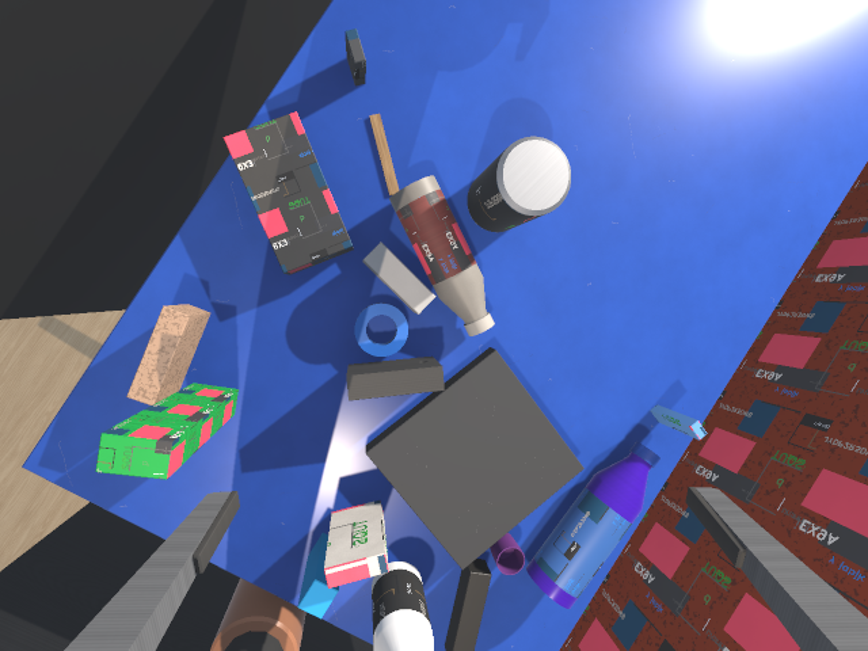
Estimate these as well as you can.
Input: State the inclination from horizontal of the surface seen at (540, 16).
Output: 0 deg
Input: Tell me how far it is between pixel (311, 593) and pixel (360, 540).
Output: 6.1 cm
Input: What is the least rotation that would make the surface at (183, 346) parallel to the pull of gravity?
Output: 1 deg
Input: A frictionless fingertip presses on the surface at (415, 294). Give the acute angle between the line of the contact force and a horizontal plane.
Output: 90 deg
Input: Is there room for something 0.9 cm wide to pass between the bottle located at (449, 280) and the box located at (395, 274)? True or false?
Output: False
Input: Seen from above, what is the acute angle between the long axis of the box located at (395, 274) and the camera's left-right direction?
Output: 45 deg
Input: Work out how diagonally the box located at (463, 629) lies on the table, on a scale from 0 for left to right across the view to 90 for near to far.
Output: 77 deg
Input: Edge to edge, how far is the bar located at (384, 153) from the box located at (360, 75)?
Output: 3.2 cm
